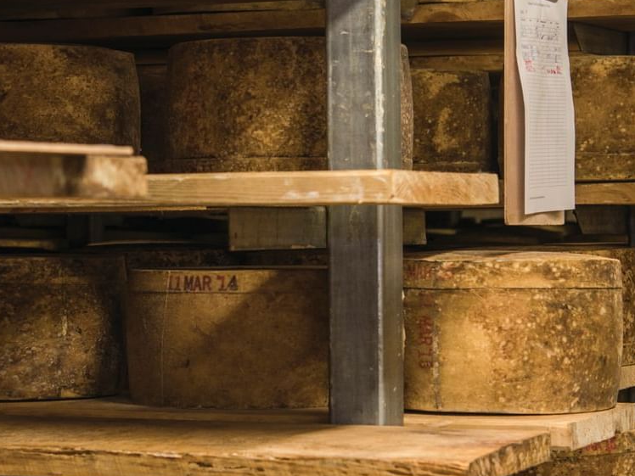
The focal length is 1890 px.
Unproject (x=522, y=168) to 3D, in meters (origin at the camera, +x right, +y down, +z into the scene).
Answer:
(0.30, -0.10, 2.79)

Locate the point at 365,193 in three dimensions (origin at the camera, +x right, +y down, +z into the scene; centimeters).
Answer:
(6, -6, 239)

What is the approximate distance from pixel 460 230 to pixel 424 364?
221 cm

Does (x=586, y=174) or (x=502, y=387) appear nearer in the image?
(x=502, y=387)

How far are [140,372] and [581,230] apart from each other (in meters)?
1.55

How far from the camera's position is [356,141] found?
264cm

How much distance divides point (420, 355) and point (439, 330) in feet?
0.16

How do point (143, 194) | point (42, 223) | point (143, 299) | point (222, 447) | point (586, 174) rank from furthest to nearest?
1. point (42, 223)
2. point (586, 174)
3. point (143, 299)
4. point (222, 447)
5. point (143, 194)

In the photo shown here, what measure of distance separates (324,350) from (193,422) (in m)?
0.25

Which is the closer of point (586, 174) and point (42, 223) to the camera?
point (586, 174)

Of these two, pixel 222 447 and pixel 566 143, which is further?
pixel 566 143

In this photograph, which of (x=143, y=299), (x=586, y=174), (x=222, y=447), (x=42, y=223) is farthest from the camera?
(x=42, y=223)

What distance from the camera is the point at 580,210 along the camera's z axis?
3.94 meters

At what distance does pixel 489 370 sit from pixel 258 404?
0.35m

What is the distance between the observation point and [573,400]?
9.48ft

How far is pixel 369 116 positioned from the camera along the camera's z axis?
104 inches

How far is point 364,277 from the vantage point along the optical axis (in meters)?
2.70

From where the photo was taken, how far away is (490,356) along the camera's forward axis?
2877 millimetres

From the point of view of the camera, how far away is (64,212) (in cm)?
364

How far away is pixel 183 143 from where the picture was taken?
9.64 ft

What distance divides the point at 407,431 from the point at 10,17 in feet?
4.44

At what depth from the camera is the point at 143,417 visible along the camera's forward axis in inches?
111

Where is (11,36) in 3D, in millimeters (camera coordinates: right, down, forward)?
(-574, -379, 3552)
